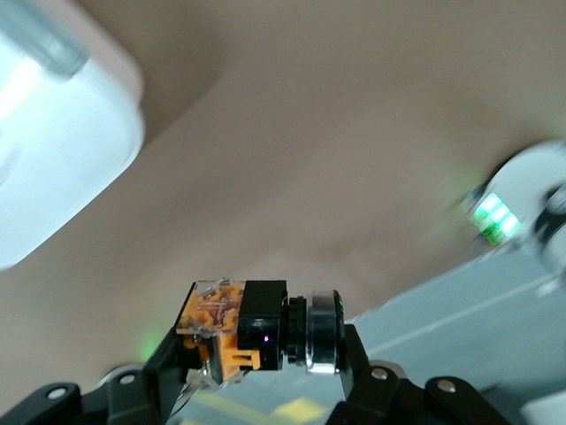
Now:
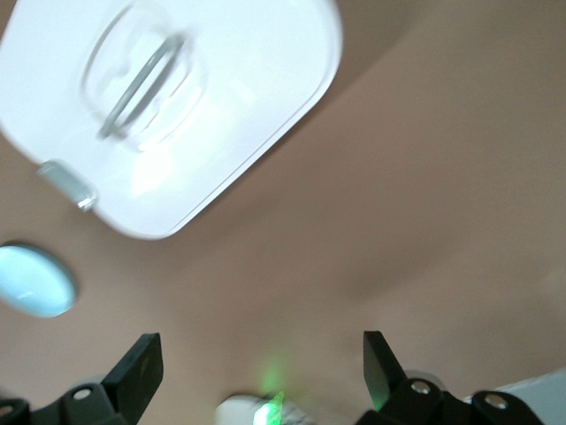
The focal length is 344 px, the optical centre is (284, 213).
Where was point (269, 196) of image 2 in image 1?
[120, 205]
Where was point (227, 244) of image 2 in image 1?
[87, 246]
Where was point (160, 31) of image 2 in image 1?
out of view
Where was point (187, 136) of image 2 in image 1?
[13, 188]
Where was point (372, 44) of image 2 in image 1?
[195, 84]
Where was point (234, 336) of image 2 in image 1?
[109, 319]
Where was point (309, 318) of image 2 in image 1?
[175, 298]
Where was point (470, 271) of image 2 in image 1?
[298, 252]
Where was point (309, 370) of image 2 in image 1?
hidden
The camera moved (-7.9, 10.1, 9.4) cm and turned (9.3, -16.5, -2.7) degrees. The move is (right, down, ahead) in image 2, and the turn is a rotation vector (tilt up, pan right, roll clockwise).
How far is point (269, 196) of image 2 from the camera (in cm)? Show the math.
Match in image 1: (120, 205)
Lens distortion: small
Corrected for the turn = (120, 205) rotated by (-9.3, 16.5, 2.7) degrees = (228, 255)
Disparity in y = 255 - 196 = 59 px
Pixels from centre = 255 - 213 = 42 px
Depth = (focal length · move down - pixels from centre · move ahead) / disparity = (344 · 10.1 - 42 · 9.4) / 59 = (3474.4 - 394.8) / 59 = 3079.6 / 59 = 52.2 cm
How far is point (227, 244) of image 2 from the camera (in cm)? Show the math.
Match in image 1: (87, 246)
Lens distortion: small
Corrected for the turn = (87, 246) rotated by (-9.3, 16.5, 2.7) degrees = (197, 291)
Disparity in y = 291 - 244 = 47 px
Pixels from centre = 291 - 213 = 78 px
Depth = (focal length · move down - pixels from centre · move ahead) / disparity = (344 · 10.1 - 78 · 9.4) / 47 = (3474.4 - 733.2) / 47 = 2741.2 / 47 = 58.3 cm
